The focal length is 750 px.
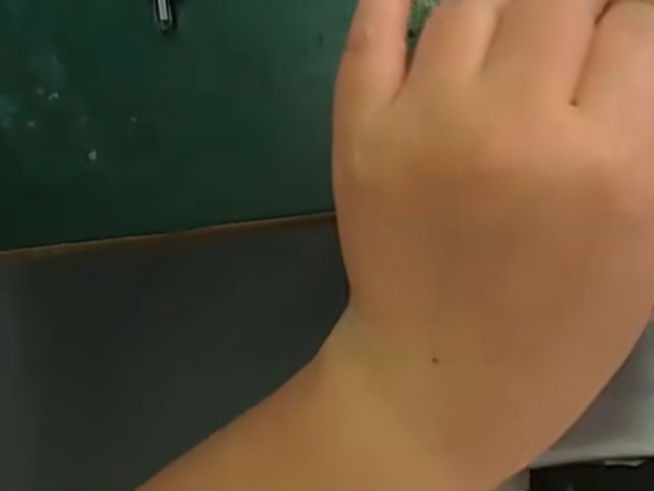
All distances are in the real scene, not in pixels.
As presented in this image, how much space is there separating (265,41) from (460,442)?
15.4cm

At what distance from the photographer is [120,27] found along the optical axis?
0.269m

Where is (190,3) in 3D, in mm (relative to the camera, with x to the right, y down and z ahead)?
(-48, -88, 266)

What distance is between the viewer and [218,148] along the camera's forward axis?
0.274 m

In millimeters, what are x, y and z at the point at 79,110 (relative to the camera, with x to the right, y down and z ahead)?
(-88, -50, 277)

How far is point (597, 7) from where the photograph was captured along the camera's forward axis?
0.178 metres

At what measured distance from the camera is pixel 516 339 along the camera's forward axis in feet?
0.571

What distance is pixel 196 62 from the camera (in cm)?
26.9

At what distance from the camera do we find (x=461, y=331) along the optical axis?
0.178 m

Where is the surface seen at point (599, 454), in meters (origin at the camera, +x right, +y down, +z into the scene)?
(0.105, 0.078, 0.292)

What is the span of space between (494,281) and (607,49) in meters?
0.061

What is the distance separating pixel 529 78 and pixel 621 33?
1.13 inches

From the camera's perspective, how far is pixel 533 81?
0.539 ft

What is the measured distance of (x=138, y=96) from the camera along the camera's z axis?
0.270 metres

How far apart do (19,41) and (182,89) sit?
6.5 cm

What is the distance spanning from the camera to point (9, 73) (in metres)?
0.280

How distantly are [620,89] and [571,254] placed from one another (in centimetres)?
4.0
